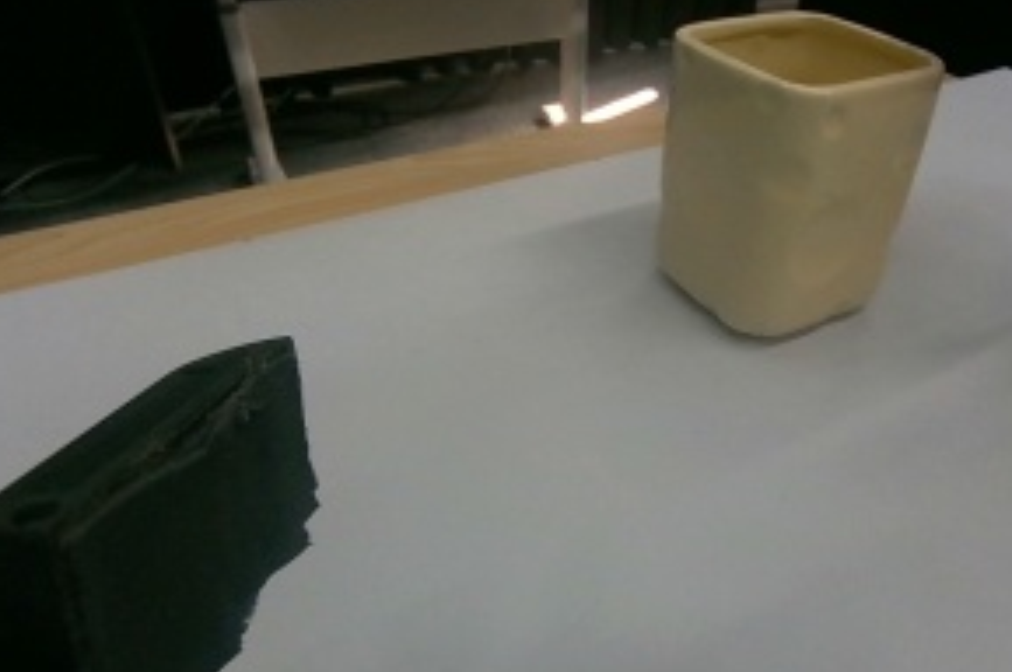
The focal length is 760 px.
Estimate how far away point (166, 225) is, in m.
0.414
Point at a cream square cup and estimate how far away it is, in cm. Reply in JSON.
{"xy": [803, 92], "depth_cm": 25.3}
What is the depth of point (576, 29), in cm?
180.2
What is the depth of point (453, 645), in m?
0.211
